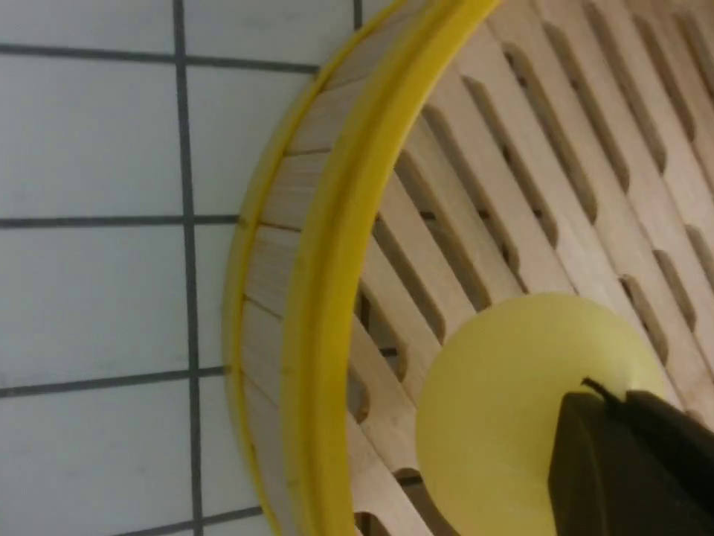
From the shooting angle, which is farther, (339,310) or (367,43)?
(367,43)

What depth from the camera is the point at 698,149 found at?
200 millimetres

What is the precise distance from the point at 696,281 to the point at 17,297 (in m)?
0.19

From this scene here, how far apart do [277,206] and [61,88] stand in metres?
0.06

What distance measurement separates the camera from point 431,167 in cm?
16.4

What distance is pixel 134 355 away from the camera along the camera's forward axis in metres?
0.17

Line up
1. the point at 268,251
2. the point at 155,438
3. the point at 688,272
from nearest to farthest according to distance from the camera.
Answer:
the point at 268,251 → the point at 155,438 → the point at 688,272

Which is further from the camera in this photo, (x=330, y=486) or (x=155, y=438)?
(x=155, y=438)

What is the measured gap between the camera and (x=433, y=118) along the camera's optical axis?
16.6cm

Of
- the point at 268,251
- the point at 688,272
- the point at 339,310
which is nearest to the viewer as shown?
the point at 339,310

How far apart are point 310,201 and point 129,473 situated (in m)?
0.09

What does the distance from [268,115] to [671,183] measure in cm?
11.7

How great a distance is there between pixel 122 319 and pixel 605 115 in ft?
0.45

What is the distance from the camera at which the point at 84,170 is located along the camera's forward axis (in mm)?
159

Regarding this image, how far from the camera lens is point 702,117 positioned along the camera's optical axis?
199mm

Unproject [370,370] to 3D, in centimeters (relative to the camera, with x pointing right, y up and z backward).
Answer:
(0.3, -2.4, -15.9)

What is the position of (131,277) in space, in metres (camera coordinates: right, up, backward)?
(-0.056, -0.002, -0.165)

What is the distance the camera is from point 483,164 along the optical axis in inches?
6.69

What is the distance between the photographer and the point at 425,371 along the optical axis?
0.544 ft

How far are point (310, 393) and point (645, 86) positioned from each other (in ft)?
0.45

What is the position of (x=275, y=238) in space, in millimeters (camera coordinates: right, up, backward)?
(-18, 6, -145)

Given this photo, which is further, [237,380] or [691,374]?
[691,374]

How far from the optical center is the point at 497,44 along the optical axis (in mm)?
169
